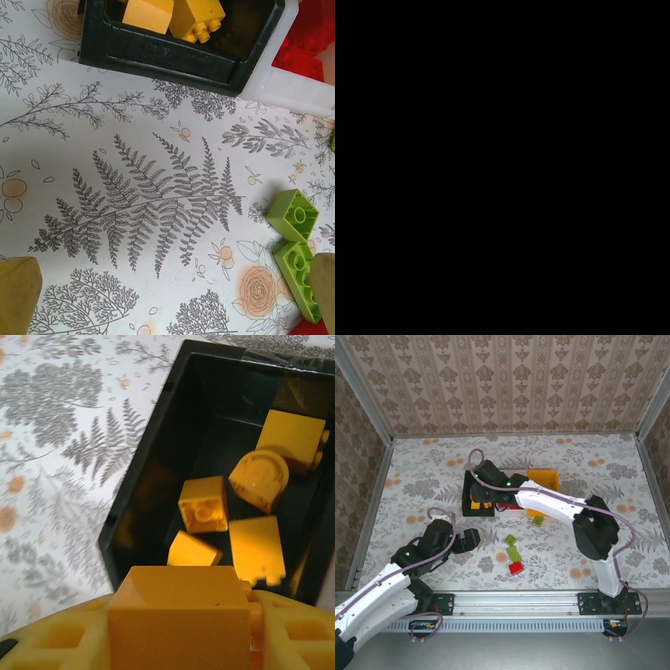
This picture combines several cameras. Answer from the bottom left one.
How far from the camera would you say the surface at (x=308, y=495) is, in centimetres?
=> ~19.7 cm
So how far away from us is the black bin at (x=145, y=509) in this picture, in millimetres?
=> ~184 mm
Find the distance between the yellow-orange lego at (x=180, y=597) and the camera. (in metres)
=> ~0.075 m
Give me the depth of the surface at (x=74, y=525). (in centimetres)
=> ~26.9 cm
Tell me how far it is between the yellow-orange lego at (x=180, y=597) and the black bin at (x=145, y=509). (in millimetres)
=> ~113 mm
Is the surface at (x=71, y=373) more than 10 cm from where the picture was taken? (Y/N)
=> Y
